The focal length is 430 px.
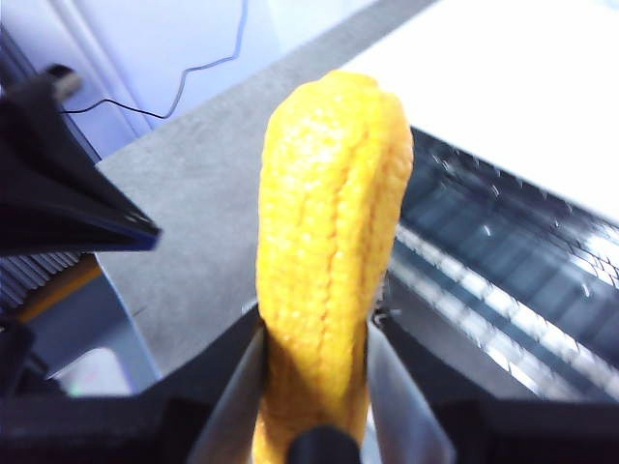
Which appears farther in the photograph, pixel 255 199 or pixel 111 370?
pixel 255 199

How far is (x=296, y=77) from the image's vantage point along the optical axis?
76.9 cm

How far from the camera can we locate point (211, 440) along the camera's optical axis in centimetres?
8.0

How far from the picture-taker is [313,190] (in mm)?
99

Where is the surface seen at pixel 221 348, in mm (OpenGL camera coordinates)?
(-22, -27, -99)

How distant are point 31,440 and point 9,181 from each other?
0.473 ft

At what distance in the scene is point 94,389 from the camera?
0.45 m

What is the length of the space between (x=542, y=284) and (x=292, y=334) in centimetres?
35.6

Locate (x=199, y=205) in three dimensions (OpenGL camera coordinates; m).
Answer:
(-0.162, 0.035, -0.601)

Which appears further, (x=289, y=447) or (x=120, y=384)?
(x=120, y=384)

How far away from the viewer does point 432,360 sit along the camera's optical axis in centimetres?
9.6

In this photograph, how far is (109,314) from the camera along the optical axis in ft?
5.13

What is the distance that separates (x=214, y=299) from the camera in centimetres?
49.3

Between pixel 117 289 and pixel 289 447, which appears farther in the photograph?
pixel 117 289

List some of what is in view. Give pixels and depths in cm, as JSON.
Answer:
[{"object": "yellow corn", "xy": [329, 232], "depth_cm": 10.1}]

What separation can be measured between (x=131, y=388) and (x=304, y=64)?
0.60 m

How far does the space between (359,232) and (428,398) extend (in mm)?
39

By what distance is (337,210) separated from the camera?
10.0 cm
